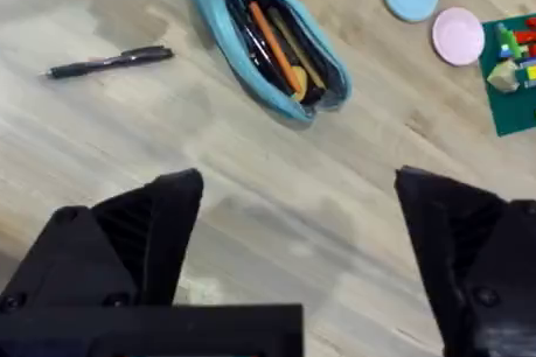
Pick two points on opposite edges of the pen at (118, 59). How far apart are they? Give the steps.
Physical span ≈ 13.2 cm
Edges: (47, 73), (171, 50)
Span in the image = √((171 - 47)² + (73 - 50)²) = 126 px
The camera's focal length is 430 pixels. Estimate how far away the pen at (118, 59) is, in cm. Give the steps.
Depth = focal length × physical span / span in the image = 430 × 13.2 / 126 = 45.0 cm
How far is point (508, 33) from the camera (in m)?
0.580
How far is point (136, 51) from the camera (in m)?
0.481
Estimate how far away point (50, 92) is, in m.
0.463
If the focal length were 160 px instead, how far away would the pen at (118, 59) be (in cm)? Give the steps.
Depth = focal length × physical span / span in the image = 160 × 13.2 / 126 = 16.8 cm
